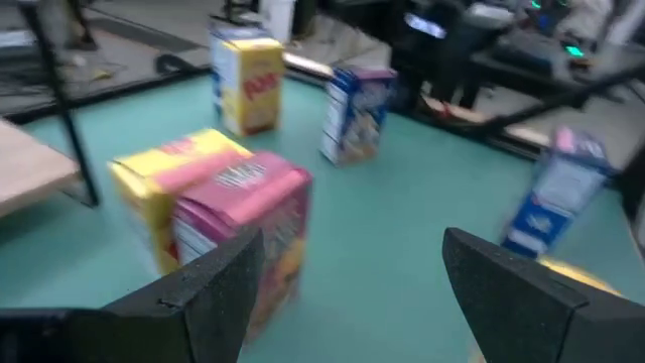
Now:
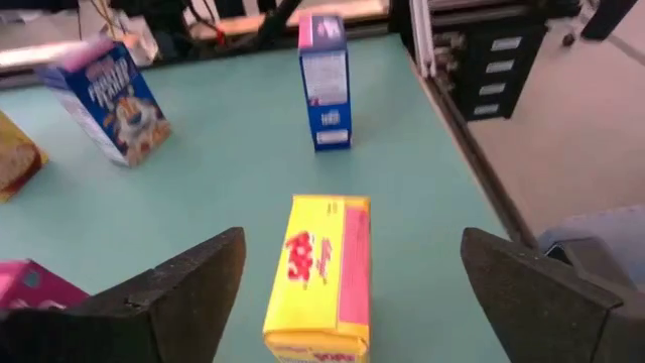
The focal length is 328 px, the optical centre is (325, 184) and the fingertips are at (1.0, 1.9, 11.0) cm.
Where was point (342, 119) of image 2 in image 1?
[551, 232]
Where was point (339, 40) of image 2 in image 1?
[601, 159]
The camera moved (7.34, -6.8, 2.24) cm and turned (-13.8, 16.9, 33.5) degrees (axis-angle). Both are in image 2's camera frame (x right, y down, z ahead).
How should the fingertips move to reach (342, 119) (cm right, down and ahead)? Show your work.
In image 1: (551, 232)
Lens distortion: small
Corrected for the turn = (551, 232) rotated by (13.8, -16.9, -33.5) degrees = (408, 62)
Shift in x = 408 - 342 = 66 px
Pixels from centre = 408 - 325 = 83 px
Depth = (focal length * move right - pixels from centre * move ahead) / shift = (328 * 7.34 - 83 * 2.24) / 66 = (2407.52 - 185.92) / 66 = 2221.6 / 66 = 33.7 cm
Right of the camera = (x - centre x) * depth / focal length = (342 - 325) * 33.7 / 328 = 1.7 cm
Down from the camera = (y - centre y) * depth / focal length = (119 - 184) * 33.7 / 328 = -6.7 cm
Offset = (right, down, depth) - fingertips = (1.7, -6.7, 33.7) - (1.0, 1.9, 11.0) = (0.7, -8.6, 22.7) cm
Is that point where the fingertips would close? no
